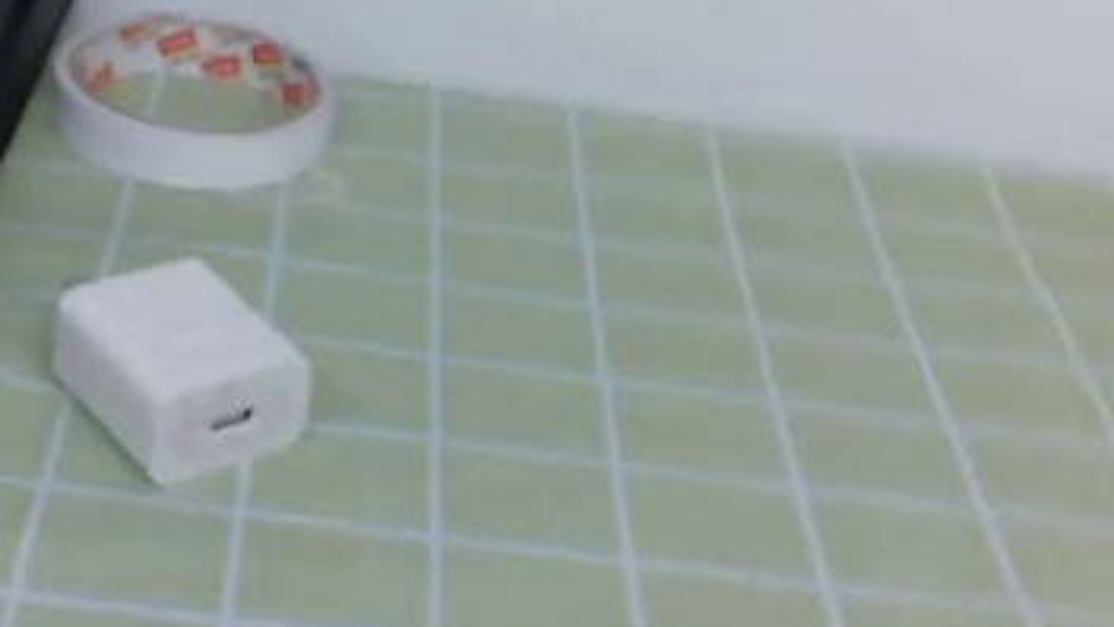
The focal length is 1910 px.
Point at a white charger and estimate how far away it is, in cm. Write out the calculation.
Position in the image: (200, 391)
Edges: (100, 280), (263, 454)
Apparent size = √((263 − 100)² + (454 − 280)²) = 238 px
True size ≈ 6.2 cm
Distance = focal length × true size / apparent size = 1910 × 6.2 / 238 = 49.8 cm
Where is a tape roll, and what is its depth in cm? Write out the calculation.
Position in the image: (172, 99)
Edges: (58, 102), (330, 102)
Apparent size = 330 − 58 = 272 px
True size ≈ 9.1 cm
Distance = focal length × true size / apparent size = 1910 × 9.1 / 272 = 63.9 cm
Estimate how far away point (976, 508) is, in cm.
52.2
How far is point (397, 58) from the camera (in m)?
0.705
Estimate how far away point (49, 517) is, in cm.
46.4
